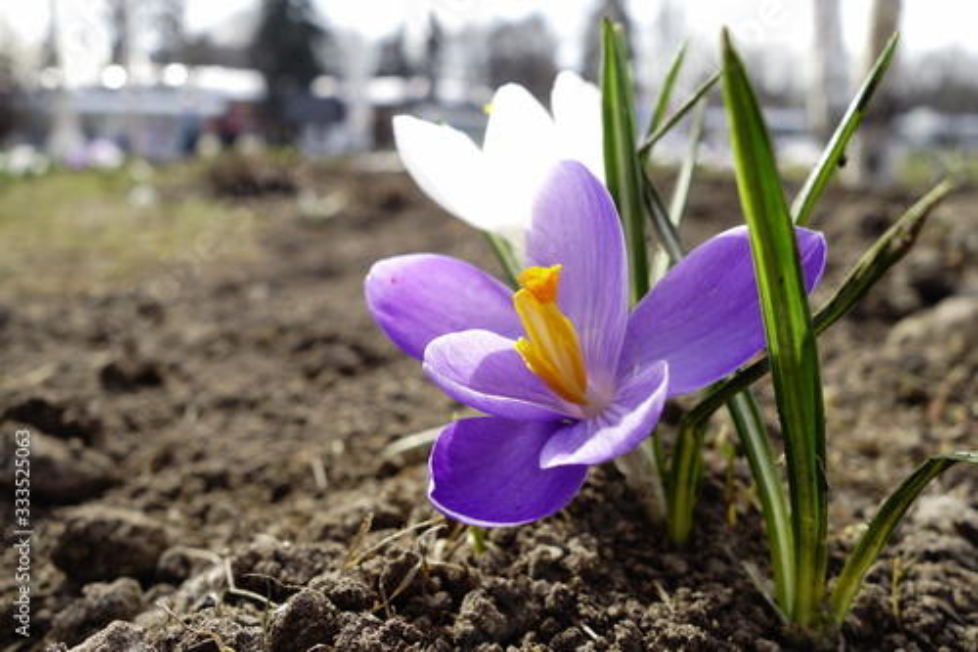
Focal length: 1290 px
How much length does the crocus petal at (583, 261) have in inches? Reply in plain English.
The estimate for the length of the crocus petal at (583, 261) is 1.6 inches.
I'd like the real length of the green leaf at (781, 337), please. I need it in inches. Reply in plain English.
Measured along its longest side, the green leaf at (781, 337) is about 3.8 inches.
The purple crocus flower at (566, 349), length end to end in inches? Reply in plain English.
Based on the photo, the length of the purple crocus flower at (566, 349) is estimated at 3.1 inches.
Teleop here, how wide is the crocus petal at (583, 261) so I can set the jaws in inches? Reply in plain English.
The width across the crocus petal at (583, 261) works out to 0.7 inches.
